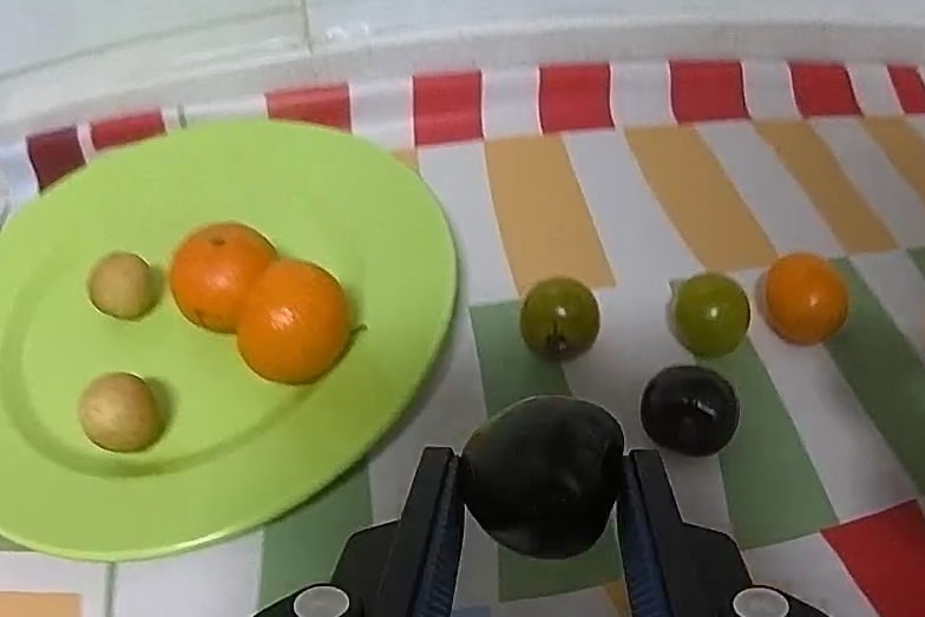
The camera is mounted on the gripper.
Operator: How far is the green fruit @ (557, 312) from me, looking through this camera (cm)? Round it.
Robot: About 23 cm from the camera.
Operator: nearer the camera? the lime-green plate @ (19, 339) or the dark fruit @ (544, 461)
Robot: The dark fruit, by the look of it.
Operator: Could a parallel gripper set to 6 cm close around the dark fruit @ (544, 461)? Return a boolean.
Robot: true
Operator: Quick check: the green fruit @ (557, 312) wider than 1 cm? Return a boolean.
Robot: true
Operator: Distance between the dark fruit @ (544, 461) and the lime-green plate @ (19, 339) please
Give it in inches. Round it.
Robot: It's about 10 in.
